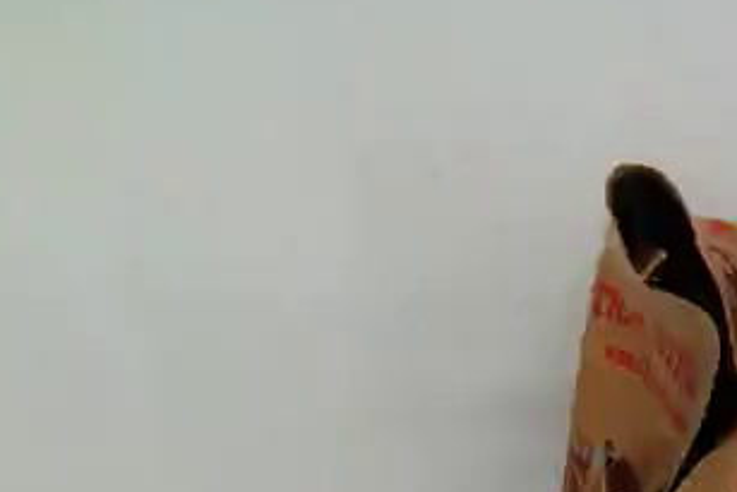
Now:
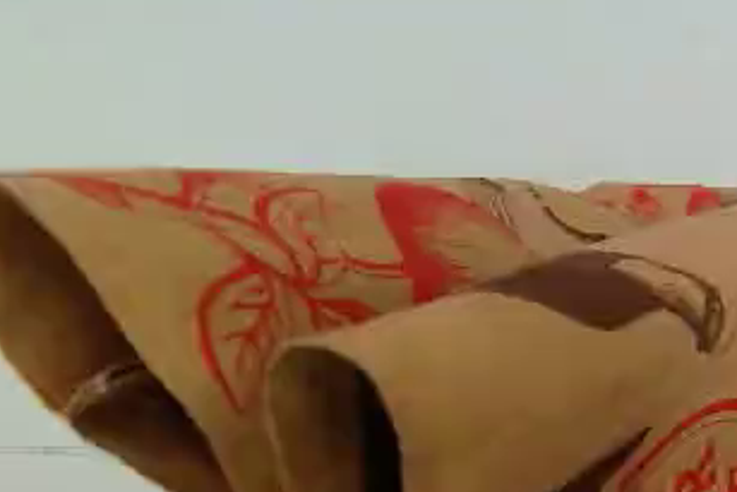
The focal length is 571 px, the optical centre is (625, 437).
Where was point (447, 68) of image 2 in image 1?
[364, 96]
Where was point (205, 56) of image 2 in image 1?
[68, 103]
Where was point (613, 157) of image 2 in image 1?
[581, 194]
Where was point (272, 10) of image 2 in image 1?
[141, 40]
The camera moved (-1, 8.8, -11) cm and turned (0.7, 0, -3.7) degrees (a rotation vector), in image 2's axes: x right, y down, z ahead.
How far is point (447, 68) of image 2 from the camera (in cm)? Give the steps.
Same point in image 1: (364, 96)
Lens distortion: small
Corrected for the turn = (364, 96) rotated by (-0.7, 0, 3.7) degrees = (388, 89)
Disparity in x = 388 - 447 = -59 px
Pixels from centre = 388 - 625 = -237 px
Depth = (focal length * move right - pixels from centre * move ahead) / disparity = (571 * (-1) - (-237) * (-11)) / (-59) = (-571 - 2607) / (-59) = -3178 / (-59) = 53.9 cm
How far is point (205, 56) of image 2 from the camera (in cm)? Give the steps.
Same point in image 1: (68, 103)
Lens distortion: too large to triangulate
Depth by eye ~ 55.3 cm
